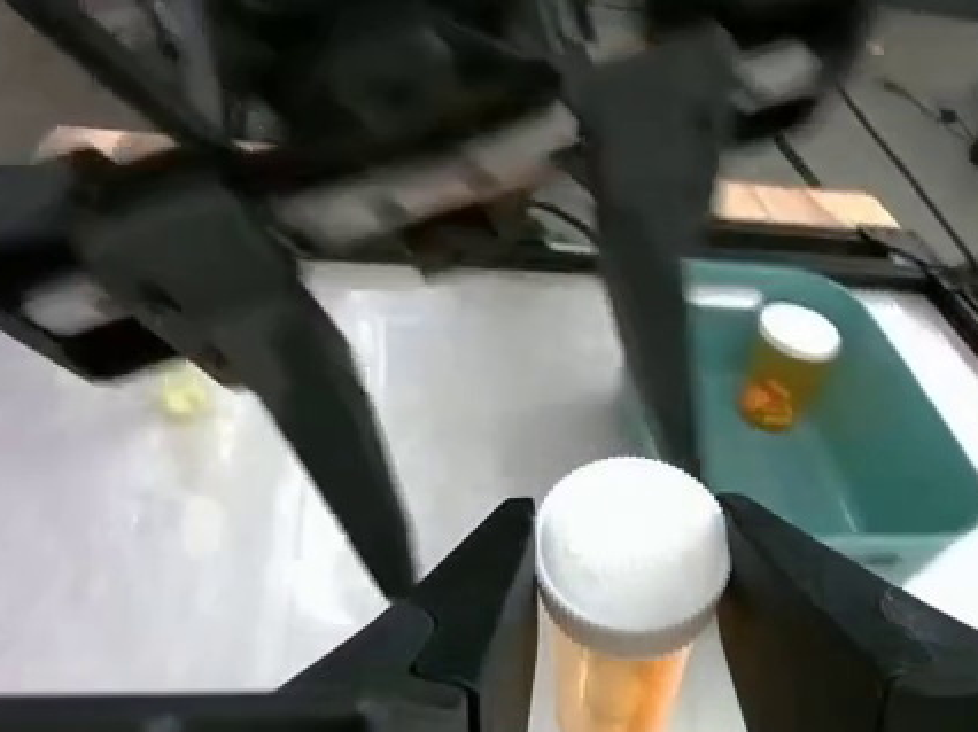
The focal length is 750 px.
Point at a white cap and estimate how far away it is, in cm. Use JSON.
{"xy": [630, 519], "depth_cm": 9.7}
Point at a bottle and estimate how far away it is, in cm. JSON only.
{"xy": [797, 340], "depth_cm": 41.8}
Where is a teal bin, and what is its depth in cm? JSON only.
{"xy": [864, 478], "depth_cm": 40.8}
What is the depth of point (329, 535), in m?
0.35
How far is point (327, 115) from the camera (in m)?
0.14
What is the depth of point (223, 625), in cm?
31.1
